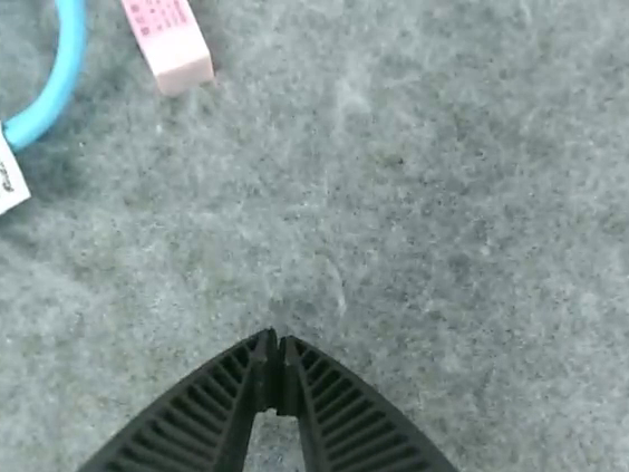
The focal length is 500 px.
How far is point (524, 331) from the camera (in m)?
0.142
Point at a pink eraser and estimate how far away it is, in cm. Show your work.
Pixel: (166, 44)
Opposite edges: (141, 51), (197, 26)
Size in the image = √((197 − 141)² + (51 − 26)²) = 61 px
Actual size ≈ 1.6 cm
Distance = focal length × actual size / size in the image = 500 × 1.6 / 61 = 13.1 cm
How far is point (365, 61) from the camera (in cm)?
14.6
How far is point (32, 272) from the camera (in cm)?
13.3
